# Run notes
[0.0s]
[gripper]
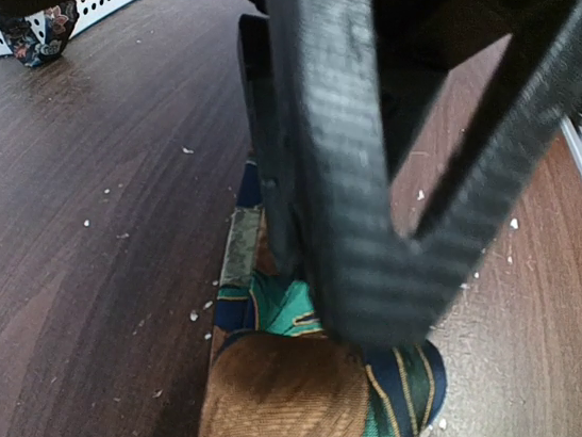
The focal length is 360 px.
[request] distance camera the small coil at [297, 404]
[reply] about 0.057 m
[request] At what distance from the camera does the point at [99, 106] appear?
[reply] about 0.227 m
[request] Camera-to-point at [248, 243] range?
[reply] about 0.147 m
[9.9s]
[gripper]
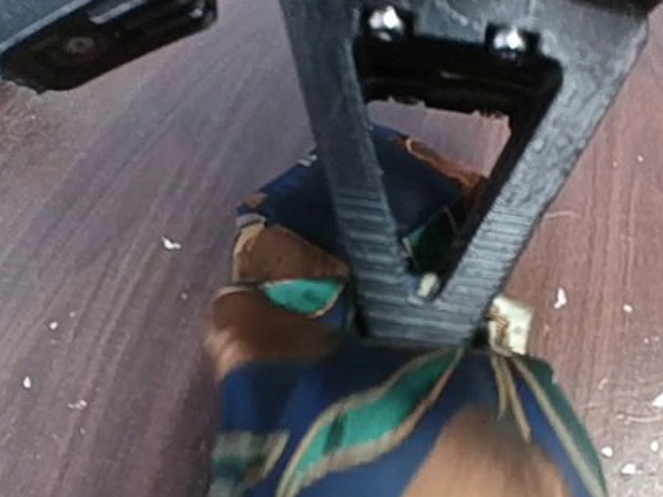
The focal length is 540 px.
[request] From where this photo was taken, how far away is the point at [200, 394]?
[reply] about 0.142 m
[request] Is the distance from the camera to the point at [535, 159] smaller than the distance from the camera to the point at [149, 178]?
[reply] yes
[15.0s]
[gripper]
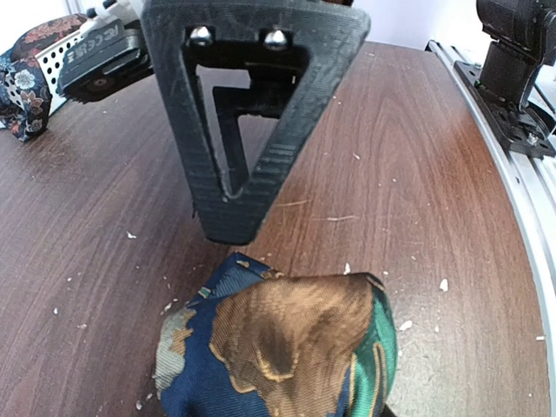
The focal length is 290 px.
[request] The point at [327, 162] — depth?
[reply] about 0.195 m
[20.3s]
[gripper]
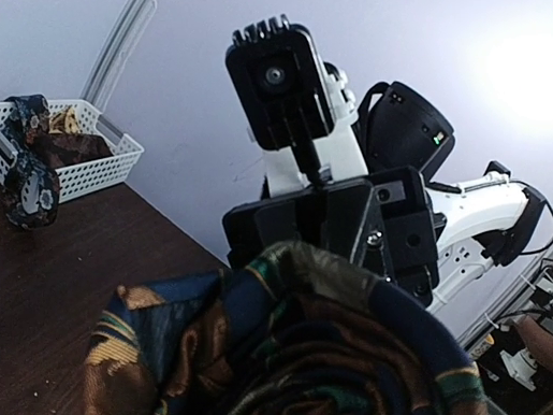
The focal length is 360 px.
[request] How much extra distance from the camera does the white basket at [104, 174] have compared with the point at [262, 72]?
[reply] about 0.481 m
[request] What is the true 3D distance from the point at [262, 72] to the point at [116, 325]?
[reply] about 0.108 m
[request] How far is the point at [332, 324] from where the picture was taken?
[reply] about 0.075 m
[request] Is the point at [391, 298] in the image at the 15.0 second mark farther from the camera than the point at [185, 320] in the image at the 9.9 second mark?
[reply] no
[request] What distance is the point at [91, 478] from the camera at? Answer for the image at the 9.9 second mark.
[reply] about 0.131 m
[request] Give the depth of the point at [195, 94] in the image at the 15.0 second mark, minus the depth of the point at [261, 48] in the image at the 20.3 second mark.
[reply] -0.057 m
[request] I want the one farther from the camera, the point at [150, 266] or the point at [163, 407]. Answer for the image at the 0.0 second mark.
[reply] the point at [150, 266]
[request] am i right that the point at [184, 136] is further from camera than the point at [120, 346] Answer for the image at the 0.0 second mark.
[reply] yes
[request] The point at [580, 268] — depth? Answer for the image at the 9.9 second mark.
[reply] about 0.150 m
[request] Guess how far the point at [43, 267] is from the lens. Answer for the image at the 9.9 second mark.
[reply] about 0.187 m
